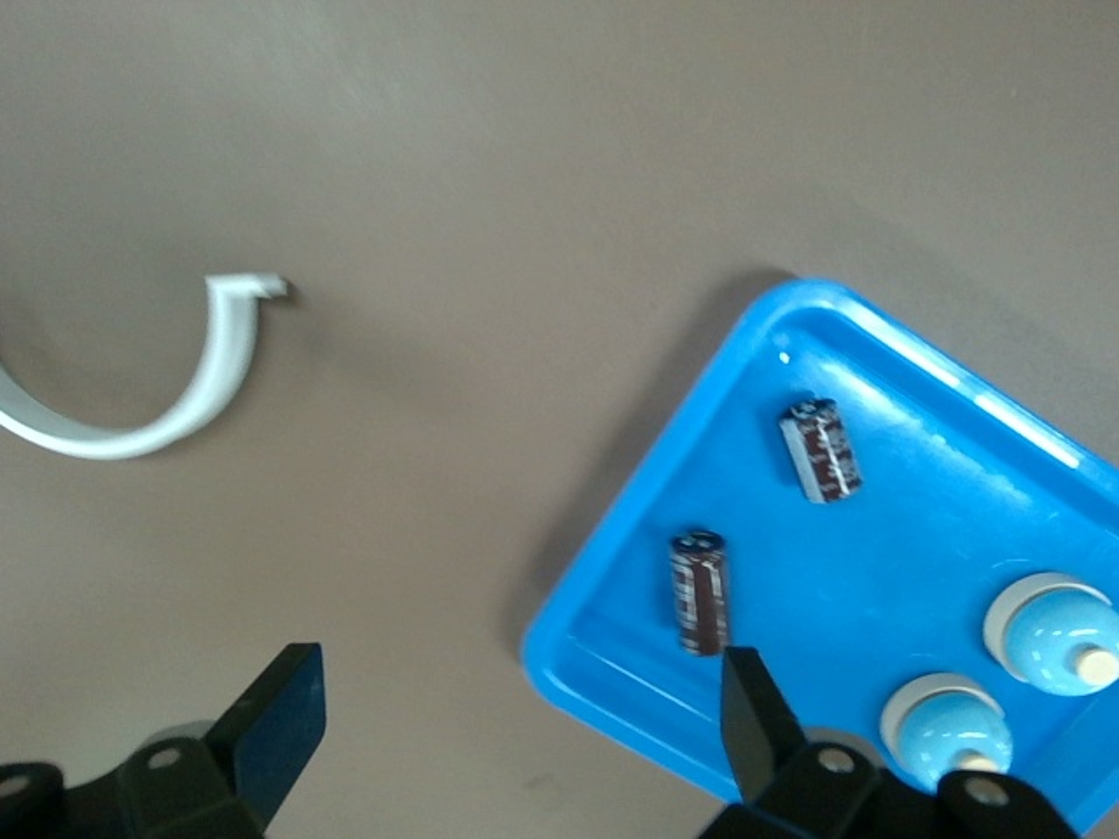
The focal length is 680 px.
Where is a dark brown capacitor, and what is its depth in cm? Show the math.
Position in the image: (696, 551)
Opposite edges: (696, 531), (706, 655)
Size in pixels = sqrt((706 - 696)^2 + (655 - 531)^2) = 124 px
True size ≈ 6.6 cm
Distance from the camera = focal length * true size / size in pixels = 680 * 6.6 / 124 = 36.2 cm
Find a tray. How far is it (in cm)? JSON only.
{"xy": [864, 593], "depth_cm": 38.0}
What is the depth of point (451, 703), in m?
0.407
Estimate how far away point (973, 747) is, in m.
0.361
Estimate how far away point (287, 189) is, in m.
0.340
